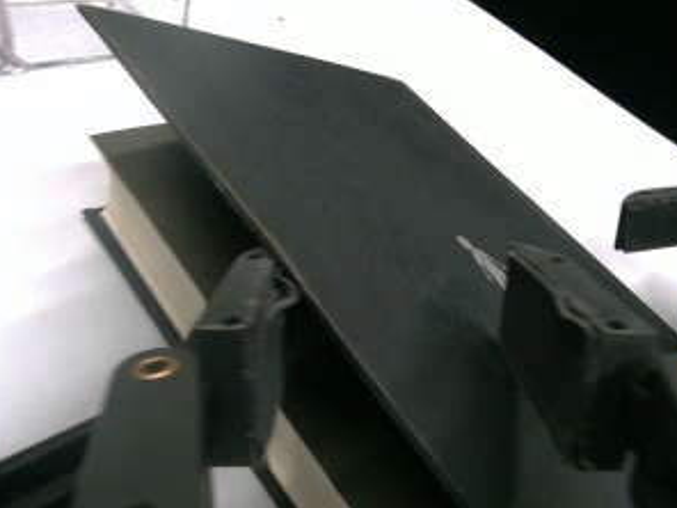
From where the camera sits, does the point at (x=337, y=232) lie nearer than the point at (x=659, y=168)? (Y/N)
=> Y
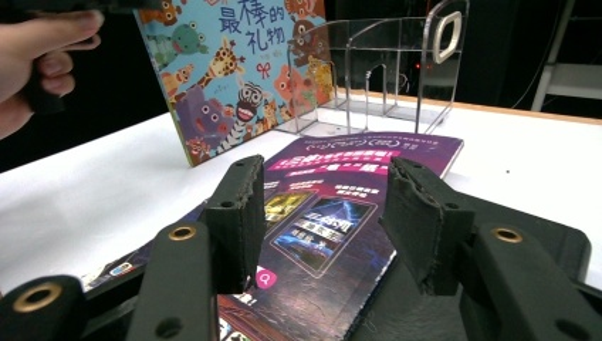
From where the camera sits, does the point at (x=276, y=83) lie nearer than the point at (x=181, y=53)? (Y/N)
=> N
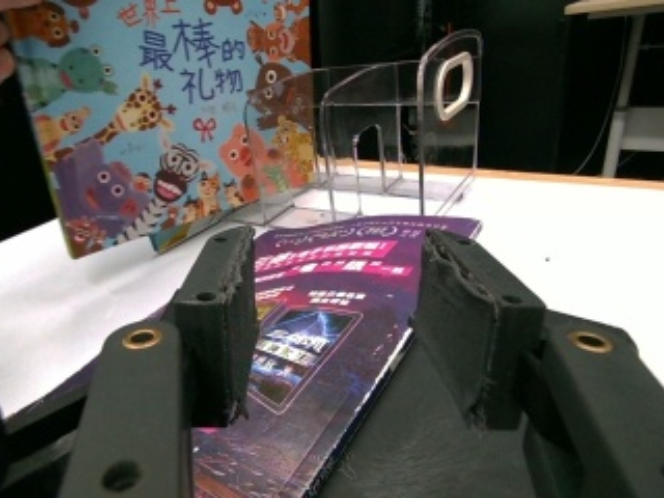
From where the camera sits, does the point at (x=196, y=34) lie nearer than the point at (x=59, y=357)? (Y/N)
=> N
